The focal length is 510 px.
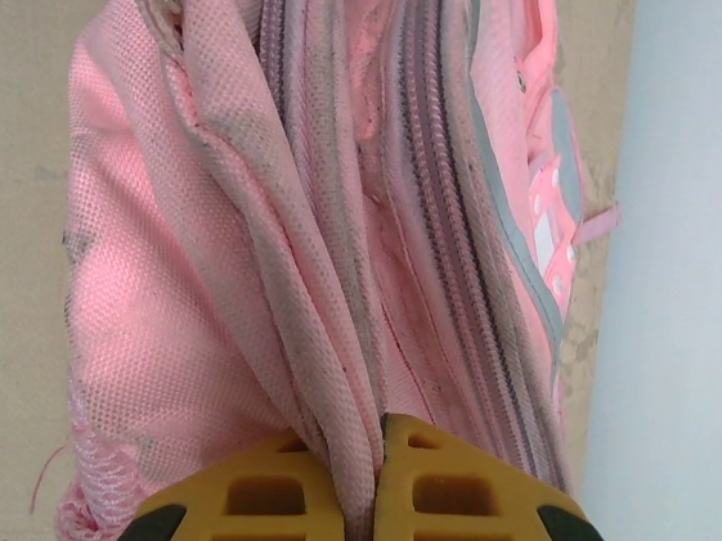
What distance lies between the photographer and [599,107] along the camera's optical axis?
0.497m

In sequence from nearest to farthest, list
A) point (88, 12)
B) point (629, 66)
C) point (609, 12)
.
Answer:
point (88, 12), point (609, 12), point (629, 66)

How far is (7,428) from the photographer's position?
244 millimetres

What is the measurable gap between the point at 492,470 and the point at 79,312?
0.224 ft

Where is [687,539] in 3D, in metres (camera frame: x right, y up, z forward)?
(0.372, -0.306, 0.580)

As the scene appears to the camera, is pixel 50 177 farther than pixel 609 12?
No

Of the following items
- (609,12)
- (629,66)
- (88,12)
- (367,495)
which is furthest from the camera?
(629,66)

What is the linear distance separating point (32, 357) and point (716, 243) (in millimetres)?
601

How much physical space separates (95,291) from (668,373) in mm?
641

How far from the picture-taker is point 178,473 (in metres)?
0.088

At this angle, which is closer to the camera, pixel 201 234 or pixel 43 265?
pixel 201 234

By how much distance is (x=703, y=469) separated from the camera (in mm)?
558

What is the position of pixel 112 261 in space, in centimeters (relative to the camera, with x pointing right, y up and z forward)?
(-4.1, 0.1, 8.2)

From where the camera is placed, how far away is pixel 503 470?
71mm

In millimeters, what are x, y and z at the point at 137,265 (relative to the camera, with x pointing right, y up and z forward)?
(-37, 1, 83)

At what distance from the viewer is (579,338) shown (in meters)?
0.553

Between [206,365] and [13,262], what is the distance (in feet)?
0.659

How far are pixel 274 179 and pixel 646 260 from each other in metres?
0.611

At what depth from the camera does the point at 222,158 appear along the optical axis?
0.072 m

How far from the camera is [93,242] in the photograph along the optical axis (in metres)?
0.082

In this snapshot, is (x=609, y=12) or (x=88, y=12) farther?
(x=609, y=12)

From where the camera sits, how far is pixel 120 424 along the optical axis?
3.23 inches
